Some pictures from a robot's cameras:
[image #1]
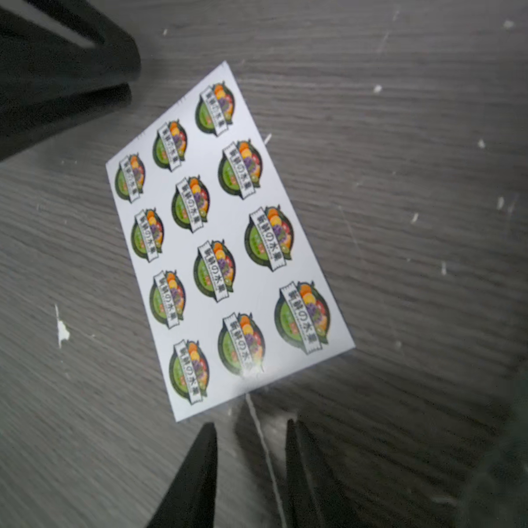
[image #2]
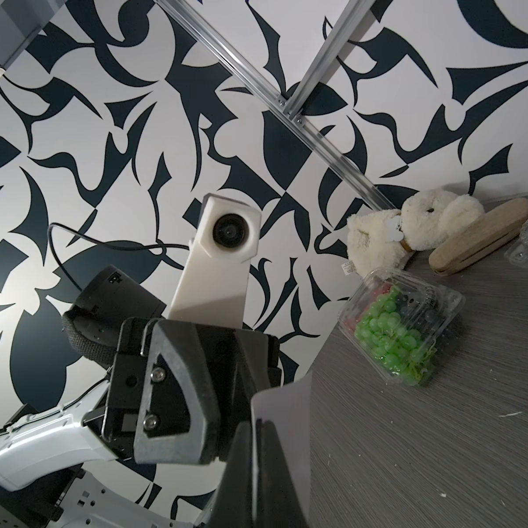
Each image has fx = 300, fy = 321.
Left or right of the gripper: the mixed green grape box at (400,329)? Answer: right
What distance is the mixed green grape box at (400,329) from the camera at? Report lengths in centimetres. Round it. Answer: 44
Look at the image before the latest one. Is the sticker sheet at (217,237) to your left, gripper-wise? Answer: Yes
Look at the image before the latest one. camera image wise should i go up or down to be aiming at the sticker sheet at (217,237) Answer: up
